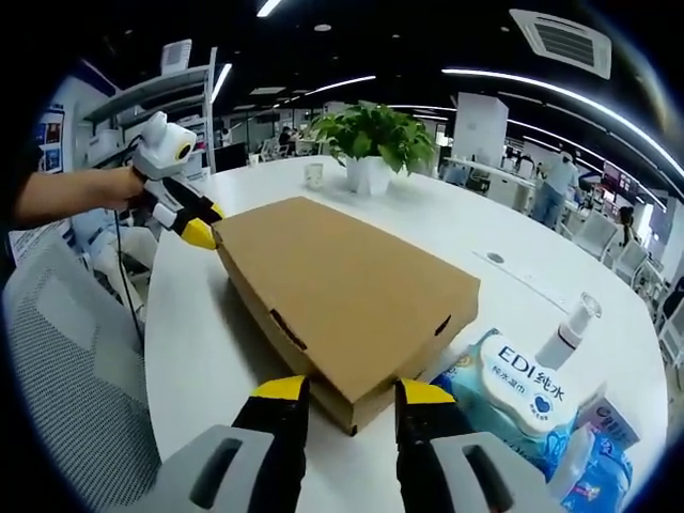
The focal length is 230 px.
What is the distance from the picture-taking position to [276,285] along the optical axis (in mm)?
156

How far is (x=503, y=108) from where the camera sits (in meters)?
3.25

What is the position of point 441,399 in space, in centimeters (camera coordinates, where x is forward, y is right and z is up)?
(8.2, 3.9, -5.4)

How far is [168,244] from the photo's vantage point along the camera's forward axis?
403 millimetres

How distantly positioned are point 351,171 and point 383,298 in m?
0.62

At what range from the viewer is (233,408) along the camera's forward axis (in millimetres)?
157

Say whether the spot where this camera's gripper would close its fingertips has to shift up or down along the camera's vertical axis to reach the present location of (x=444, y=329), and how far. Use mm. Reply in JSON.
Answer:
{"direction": "up", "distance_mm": 19}

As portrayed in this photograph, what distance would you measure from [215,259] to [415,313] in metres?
0.36

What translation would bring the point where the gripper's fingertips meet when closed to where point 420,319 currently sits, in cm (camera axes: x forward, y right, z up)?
(0.5, 3.0, 2.8)

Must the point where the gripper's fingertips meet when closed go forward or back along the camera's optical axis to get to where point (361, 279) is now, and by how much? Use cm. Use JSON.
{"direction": "forward", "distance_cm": 3.5}

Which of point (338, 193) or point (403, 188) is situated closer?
point (338, 193)

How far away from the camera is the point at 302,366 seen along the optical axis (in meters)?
0.12

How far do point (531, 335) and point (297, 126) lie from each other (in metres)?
6.80

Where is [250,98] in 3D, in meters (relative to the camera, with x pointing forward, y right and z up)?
(4.330, -2.816, 4.839)

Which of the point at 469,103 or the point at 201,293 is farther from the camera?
the point at 469,103

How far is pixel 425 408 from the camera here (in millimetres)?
76

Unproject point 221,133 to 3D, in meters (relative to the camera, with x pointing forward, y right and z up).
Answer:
(4.402, -3.505, 3.783)

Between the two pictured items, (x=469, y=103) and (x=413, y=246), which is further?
(x=469, y=103)

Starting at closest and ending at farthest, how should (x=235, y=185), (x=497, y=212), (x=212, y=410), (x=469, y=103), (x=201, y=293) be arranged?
(x=212, y=410)
(x=201, y=293)
(x=497, y=212)
(x=235, y=185)
(x=469, y=103)

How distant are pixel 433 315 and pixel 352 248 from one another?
0.10 metres

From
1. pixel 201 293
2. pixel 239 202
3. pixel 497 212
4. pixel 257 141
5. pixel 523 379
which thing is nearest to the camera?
pixel 523 379

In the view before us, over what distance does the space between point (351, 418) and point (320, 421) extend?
3.22 inches

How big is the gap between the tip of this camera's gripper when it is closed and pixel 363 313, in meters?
0.03

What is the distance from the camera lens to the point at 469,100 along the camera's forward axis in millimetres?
3582

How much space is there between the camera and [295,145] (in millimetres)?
5395

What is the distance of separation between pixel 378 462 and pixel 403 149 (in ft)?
2.25

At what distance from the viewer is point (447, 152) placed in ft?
14.98
